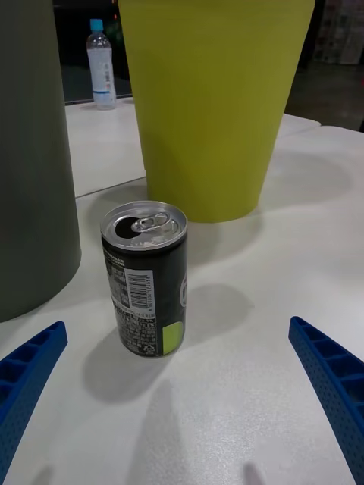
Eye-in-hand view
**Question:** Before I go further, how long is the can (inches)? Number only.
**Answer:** 4.4

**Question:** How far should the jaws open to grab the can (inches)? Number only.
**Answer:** 1.9

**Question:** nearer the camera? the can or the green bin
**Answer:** can

